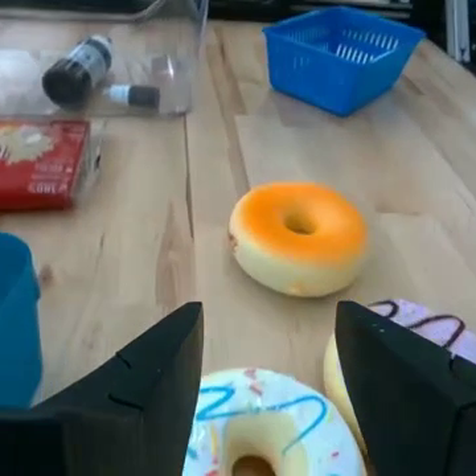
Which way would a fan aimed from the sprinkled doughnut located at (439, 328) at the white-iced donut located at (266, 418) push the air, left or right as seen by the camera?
left
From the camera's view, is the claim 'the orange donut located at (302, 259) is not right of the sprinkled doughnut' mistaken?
no
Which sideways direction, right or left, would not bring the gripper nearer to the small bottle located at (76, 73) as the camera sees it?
right
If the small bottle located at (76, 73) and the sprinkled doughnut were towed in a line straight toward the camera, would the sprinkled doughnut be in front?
yes
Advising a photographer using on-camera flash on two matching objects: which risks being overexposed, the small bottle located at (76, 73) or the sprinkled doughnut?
the sprinkled doughnut
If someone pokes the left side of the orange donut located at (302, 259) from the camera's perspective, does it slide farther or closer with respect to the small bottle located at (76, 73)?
farther
